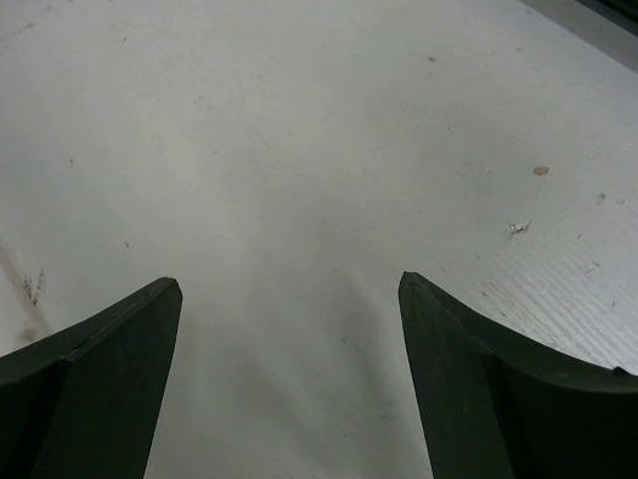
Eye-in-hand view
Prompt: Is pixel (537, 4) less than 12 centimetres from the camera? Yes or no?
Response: No

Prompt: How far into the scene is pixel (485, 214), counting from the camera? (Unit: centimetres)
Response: 19.6

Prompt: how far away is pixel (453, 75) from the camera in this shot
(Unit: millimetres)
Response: 214

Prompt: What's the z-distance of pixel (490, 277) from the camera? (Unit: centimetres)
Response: 18.9

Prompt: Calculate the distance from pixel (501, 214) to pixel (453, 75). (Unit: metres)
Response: 0.068

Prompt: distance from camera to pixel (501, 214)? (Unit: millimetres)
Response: 195

